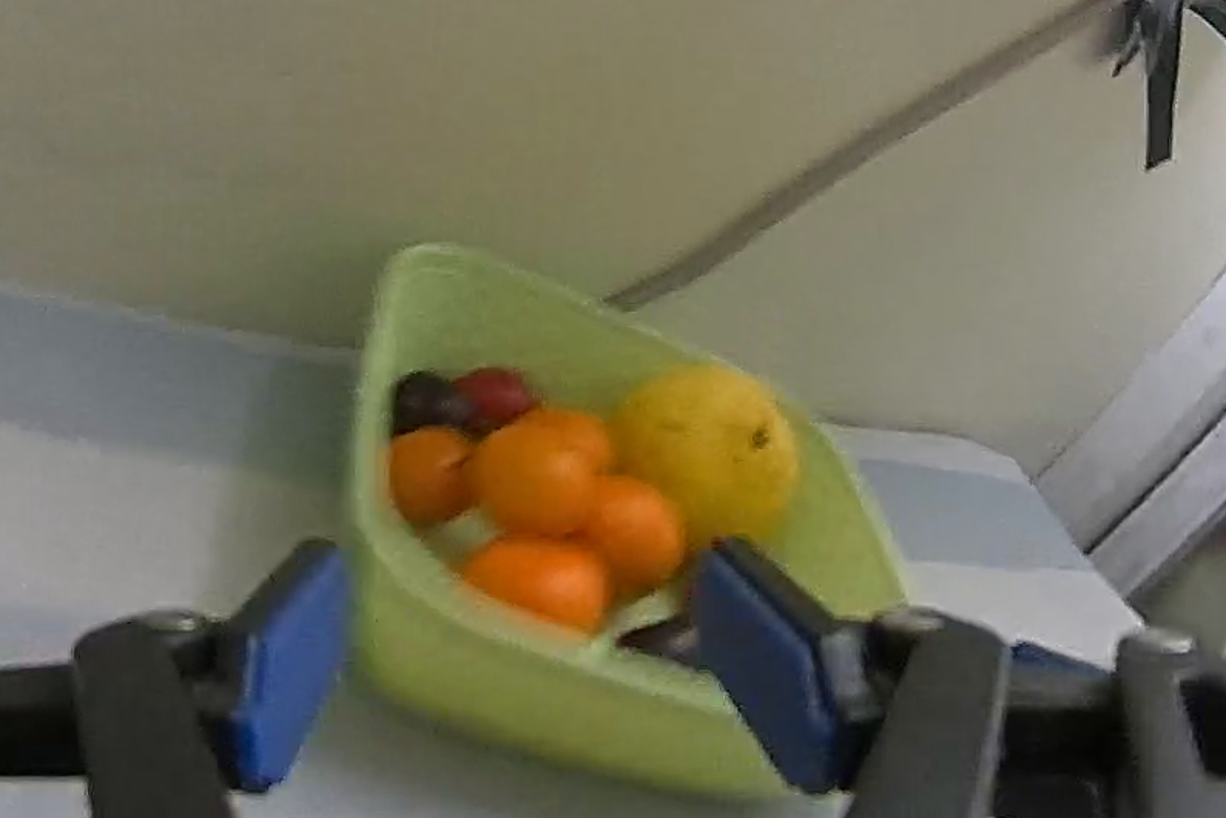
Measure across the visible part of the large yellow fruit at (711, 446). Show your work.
Real size ≈ 6.3 cm
Opposite edges: (652, 379), (780, 525)
Apparent size = √((780 − 652)² + (525 − 379)²) = 194 px
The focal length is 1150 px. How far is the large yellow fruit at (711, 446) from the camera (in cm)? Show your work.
Depth = focal length × real size ÷ apparent size = 1150 × 6.3 ÷ 194 = 37.3 cm
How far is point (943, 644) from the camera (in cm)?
9.8
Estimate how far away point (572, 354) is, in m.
0.397
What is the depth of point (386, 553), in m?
0.242
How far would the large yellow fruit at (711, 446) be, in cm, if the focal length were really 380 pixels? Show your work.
Depth = focal length × real size ÷ apparent size = 380 × 6.3 ÷ 194 = 12.3 cm
